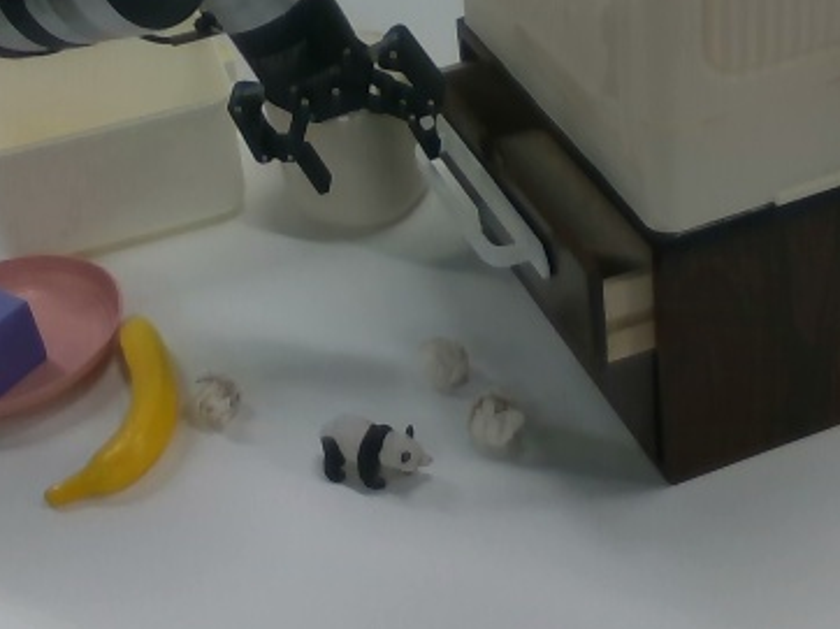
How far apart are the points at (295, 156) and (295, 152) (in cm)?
0.5
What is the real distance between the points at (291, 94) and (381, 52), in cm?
7.3
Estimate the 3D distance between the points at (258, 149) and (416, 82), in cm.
13.5
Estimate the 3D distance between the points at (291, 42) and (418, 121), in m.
0.121
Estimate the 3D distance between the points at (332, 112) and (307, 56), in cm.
7.0
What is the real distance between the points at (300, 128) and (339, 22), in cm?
9.1
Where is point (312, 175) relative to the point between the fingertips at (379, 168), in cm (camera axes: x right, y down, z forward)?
-4.9, 0.5, -0.3
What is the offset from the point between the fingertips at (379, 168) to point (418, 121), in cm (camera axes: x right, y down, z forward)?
2.9, -3.3, -4.2
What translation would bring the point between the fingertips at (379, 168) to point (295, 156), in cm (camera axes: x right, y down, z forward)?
-6.1, -0.8, -1.6
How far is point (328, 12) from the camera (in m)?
0.938
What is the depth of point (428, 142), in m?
1.004
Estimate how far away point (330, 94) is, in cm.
97.2
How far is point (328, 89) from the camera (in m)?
0.971
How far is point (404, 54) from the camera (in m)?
0.953
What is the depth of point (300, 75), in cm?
94.1
